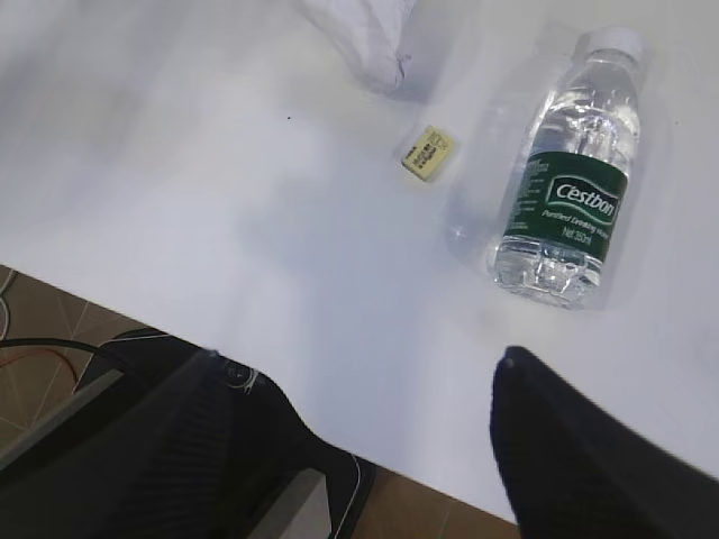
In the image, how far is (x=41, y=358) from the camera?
1223 millimetres

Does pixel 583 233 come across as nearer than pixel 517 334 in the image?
Yes

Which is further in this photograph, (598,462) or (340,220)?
(340,220)

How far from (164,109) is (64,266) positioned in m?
0.13

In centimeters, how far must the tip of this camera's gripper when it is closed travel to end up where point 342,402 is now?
25.1

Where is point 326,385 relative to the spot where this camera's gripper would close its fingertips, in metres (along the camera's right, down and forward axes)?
(-0.022, 0.065, 0.241)

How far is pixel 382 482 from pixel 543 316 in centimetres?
81.3

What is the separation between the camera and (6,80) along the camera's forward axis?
416mm

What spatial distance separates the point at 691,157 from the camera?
0.37 meters

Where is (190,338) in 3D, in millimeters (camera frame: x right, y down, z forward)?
(-116, 61, 375)

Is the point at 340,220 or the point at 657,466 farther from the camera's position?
the point at 340,220

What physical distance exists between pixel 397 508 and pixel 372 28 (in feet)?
3.12

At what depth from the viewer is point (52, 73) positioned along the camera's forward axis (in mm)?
414

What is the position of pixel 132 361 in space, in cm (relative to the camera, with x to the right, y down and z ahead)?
(-42.2, 20.8, 102.0)

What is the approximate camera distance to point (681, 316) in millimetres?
353

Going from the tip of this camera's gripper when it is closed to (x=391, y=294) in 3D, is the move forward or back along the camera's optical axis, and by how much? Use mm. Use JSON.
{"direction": "forward", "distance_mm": 248}

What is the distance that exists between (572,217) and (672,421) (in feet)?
0.49

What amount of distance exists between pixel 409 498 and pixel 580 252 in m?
0.88

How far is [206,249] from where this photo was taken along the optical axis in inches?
15.10

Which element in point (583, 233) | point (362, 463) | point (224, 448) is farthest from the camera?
point (362, 463)

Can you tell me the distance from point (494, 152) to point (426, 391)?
6.61 inches

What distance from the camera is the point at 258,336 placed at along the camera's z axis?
371mm

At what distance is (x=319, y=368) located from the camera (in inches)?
14.35

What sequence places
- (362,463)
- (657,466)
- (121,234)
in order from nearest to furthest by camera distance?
1. (657,466)
2. (121,234)
3. (362,463)

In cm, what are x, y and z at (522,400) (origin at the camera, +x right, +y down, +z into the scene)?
(2.9, 2.7, 9.9)

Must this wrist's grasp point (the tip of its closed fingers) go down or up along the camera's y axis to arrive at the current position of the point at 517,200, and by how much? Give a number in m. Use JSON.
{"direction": "up", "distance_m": 0.054}

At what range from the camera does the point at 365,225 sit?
1.239ft
